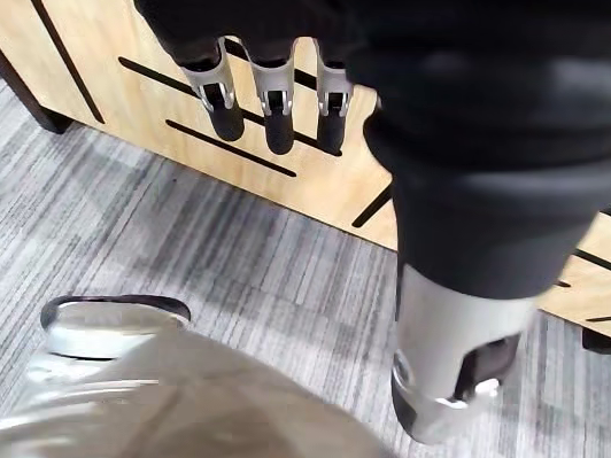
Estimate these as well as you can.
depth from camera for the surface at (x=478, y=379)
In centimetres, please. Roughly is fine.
Close to 8 centimetres.
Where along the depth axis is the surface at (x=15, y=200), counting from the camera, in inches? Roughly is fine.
25 inches or so.
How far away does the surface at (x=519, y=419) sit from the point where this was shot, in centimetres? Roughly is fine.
I'd estimate 69 centimetres.
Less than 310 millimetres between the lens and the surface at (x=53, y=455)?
yes
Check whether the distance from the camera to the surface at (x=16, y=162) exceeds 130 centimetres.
no
